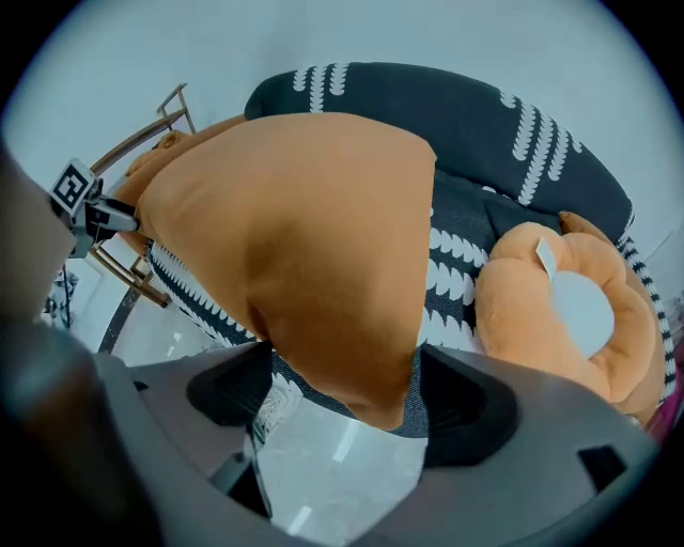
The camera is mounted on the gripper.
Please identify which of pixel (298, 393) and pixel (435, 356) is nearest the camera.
pixel (435, 356)
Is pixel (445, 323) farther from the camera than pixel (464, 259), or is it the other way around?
pixel (464, 259)
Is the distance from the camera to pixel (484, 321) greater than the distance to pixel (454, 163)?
no
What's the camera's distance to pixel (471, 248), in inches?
8.0 inches
